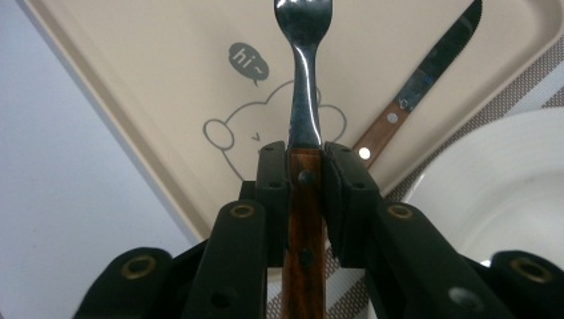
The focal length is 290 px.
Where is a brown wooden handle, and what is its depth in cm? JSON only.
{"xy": [378, 134], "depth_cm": 15.7}
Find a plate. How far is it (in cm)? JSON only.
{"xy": [486, 192], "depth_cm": 13.3}
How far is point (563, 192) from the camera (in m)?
0.142
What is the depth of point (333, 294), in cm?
14.8
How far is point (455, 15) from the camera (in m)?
0.188
